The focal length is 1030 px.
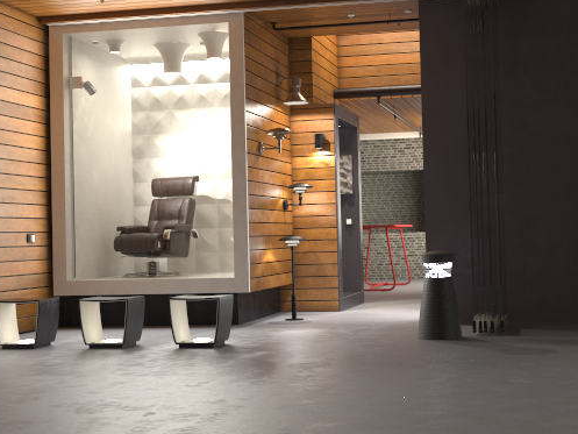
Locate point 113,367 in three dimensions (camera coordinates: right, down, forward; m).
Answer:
(-1.17, 1.00, 7.02)

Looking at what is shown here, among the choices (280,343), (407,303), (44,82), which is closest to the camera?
(280,343)

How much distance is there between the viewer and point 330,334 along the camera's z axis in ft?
28.8

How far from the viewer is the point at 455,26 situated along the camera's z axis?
9.52 m

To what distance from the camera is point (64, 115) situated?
10373mm

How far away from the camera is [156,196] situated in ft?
37.8

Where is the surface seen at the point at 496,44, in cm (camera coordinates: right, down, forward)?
(175, -146, 861)

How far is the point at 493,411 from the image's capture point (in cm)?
477

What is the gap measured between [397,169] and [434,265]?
11.1m

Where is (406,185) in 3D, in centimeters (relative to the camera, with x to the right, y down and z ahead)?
(229, -61, 2000)

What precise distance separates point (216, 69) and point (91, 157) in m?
1.82

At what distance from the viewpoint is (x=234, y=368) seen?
6.73m

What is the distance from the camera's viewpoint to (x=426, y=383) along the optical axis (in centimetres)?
574

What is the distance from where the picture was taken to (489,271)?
880 cm

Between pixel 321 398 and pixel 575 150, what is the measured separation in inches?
190

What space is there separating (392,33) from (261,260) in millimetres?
3943

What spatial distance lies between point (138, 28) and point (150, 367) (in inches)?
171

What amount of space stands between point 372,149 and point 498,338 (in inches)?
450

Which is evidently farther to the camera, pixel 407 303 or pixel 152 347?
pixel 407 303

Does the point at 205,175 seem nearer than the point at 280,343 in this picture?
No

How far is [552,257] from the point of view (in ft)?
30.4

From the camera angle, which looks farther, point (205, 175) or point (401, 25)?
point (205, 175)

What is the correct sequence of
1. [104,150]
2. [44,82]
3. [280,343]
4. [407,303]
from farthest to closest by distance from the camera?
[407,303]
[104,150]
[44,82]
[280,343]
